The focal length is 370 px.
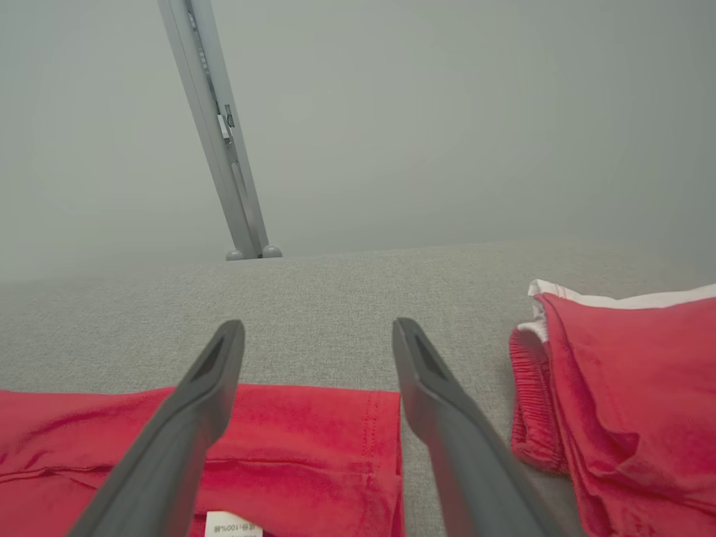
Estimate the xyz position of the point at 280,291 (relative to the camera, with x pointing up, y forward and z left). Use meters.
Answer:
(-0.023, 0.362, 0.078)

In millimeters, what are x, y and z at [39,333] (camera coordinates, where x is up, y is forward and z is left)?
(-64, 327, 318)

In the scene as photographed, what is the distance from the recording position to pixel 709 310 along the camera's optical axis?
0.235 meters

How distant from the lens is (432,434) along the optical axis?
79mm

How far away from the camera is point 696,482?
5.80 inches

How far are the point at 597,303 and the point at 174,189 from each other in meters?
0.684

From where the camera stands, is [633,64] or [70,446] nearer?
[70,446]

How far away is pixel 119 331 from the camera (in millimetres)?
318

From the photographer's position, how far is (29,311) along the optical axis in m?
0.372

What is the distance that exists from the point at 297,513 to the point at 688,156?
30.56 inches

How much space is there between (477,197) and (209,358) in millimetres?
656

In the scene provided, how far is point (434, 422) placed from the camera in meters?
0.078

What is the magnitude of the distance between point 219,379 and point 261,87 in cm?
62.5

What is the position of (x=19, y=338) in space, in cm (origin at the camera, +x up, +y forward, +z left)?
(-6.9, 32.4, 34.0)

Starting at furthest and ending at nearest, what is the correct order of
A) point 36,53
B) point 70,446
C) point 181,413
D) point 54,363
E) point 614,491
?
point 36,53 > point 54,363 > point 70,446 > point 614,491 > point 181,413

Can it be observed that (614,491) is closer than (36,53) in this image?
Yes

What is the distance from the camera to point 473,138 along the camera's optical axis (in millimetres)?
632

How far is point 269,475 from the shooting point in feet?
0.569

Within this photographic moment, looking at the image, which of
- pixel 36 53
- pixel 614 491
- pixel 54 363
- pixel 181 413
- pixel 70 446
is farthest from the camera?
pixel 36 53

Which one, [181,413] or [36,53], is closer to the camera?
[181,413]

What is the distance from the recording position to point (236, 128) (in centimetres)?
63.6

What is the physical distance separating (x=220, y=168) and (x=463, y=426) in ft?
2.251

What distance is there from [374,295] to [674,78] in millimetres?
580
